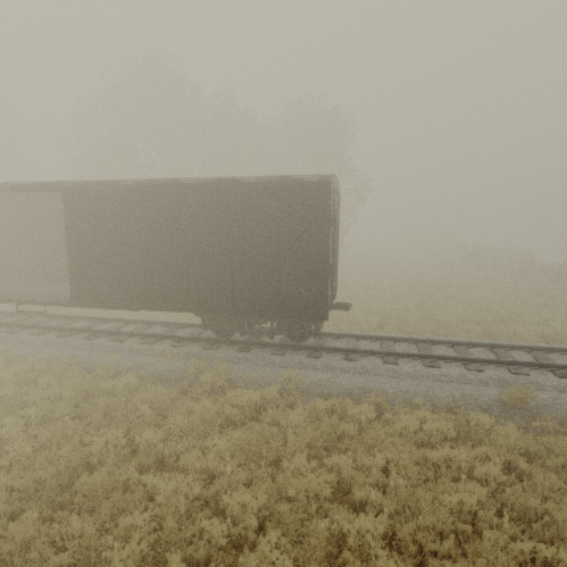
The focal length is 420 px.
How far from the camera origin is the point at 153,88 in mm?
31486

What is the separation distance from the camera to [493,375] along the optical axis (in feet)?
35.7

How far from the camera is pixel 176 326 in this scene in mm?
14743

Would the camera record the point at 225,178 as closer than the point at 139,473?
No

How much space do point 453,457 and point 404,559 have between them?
7.31ft

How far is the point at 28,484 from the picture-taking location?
6.75 meters

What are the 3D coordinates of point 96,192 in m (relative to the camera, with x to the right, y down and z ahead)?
(-5.48, -2.64, 12.11)

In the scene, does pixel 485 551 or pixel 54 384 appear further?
pixel 54 384

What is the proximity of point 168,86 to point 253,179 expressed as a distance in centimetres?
2513

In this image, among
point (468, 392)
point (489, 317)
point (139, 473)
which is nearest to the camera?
point (139, 473)

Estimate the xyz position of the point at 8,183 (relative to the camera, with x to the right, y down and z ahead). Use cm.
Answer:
(-919, -334, 1371)

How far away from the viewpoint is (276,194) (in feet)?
36.6

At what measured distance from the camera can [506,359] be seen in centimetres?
1135

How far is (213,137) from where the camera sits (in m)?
31.0

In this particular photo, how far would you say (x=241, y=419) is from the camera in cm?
923

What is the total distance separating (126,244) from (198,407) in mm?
5590

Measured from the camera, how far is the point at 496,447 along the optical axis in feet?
26.6

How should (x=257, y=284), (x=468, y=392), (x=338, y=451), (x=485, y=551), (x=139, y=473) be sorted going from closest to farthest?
(x=485, y=551) < (x=139, y=473) < (x=338, y=451) < (x=468, y=392) < (x=257, y=284)

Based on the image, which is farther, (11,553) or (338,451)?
(338,451)
